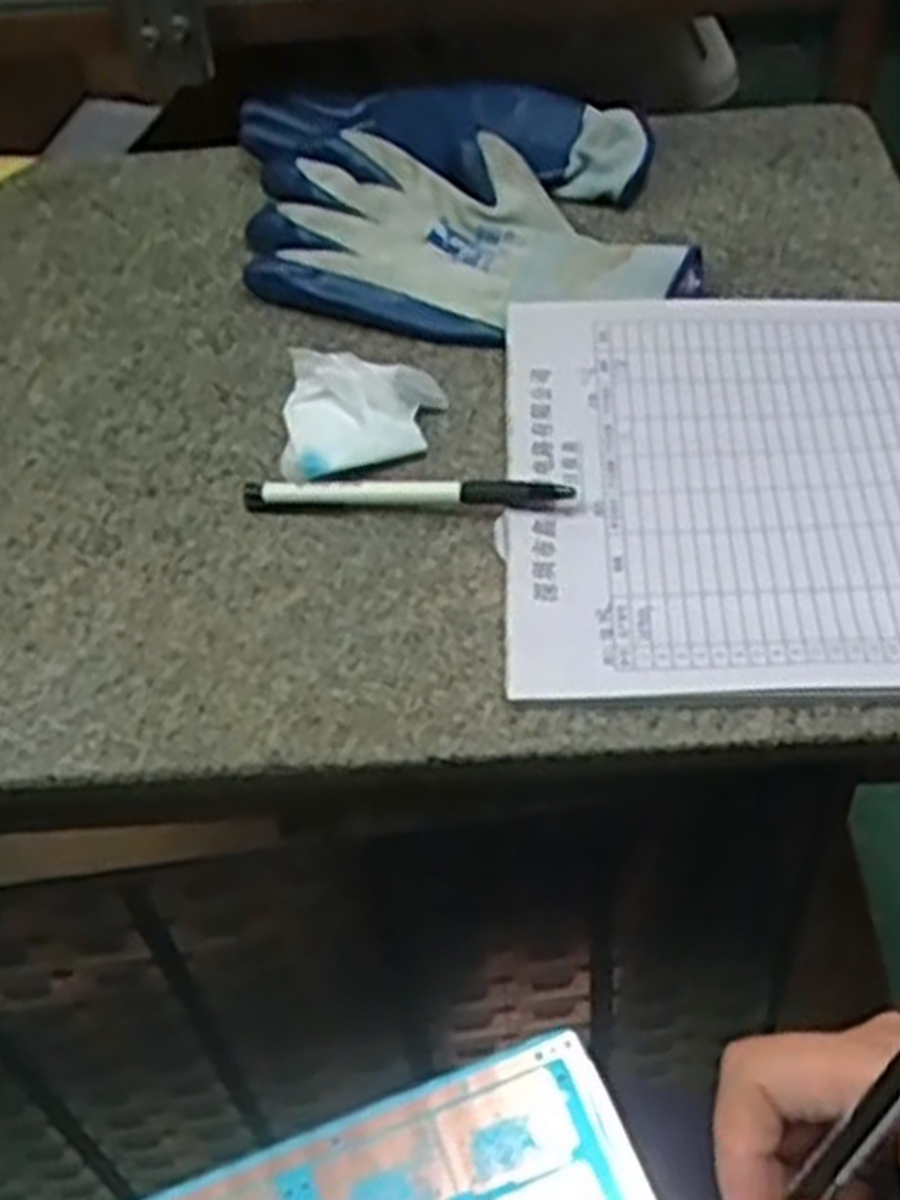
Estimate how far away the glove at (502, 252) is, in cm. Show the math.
Edges: (246, 240), (698, 249)
Actual size ≈ 21.5 cm
Size in the image = √((698 − 246)² + (249 − 240)²) = 452 px
Focal length ≈ 1260 px
Distance from the camera = focal length × actual size ÷ size in the image = 1260 × 21.5 ÷ 452 = 59.9 cm
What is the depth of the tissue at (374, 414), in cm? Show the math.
Edges: (282, 405), (448, 405)
Actual size ≈ 7.0 cm
Size in the image = 448 − 282 = 166 px
Distance from the camera = focal length × actual size ÷ size in the image = 1260 × 7.0 ÷ 166 = 53.1 cm
